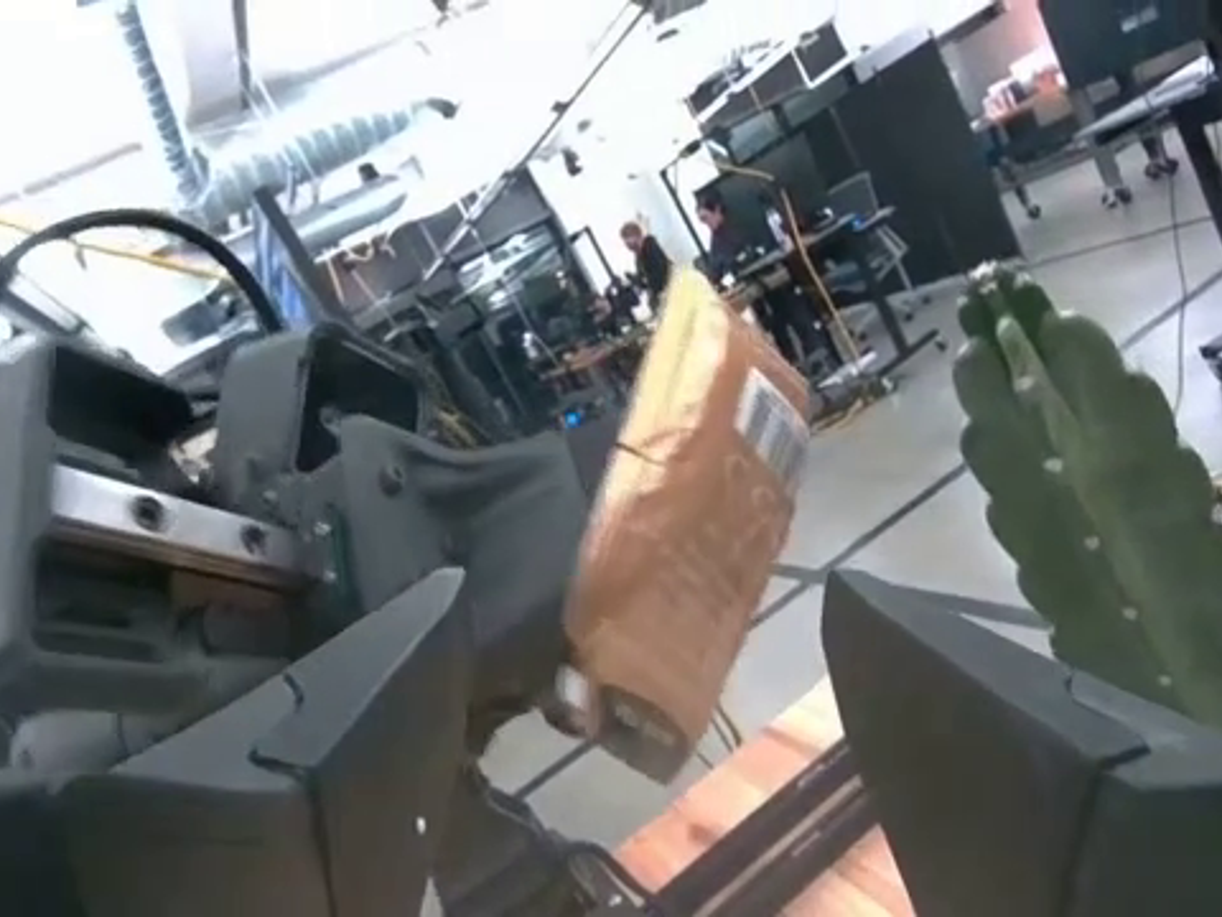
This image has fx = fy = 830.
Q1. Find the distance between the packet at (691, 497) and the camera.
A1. 13.1 centimeters

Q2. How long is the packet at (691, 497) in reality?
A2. 7.6 centimeters

